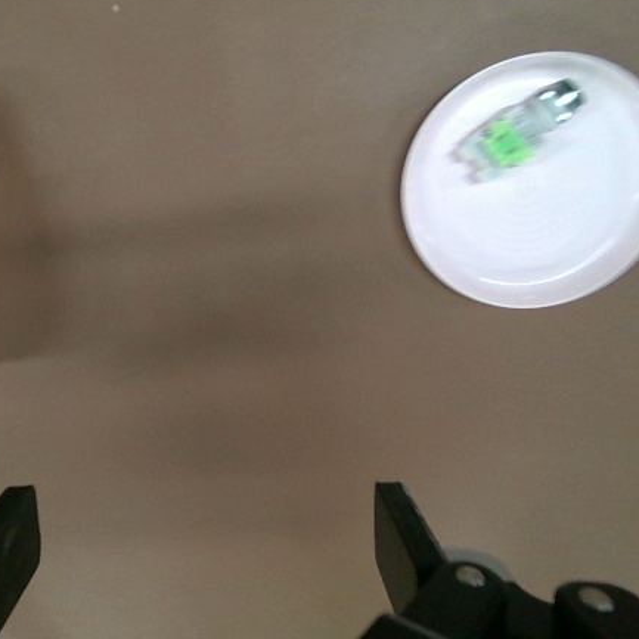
How much more forward travel do the fingers need to be level with the pink plate at pixel (539, 179) (metres)? Just the number.
0.274

For the next grasp on the pink plate at pixel (539, 179), shift left or shift right?
right

I'd like to know the vertical offset, gripper frame, from my fingers' line to the pink plate at pixel (539, 179). In metres, please.
0.109 up

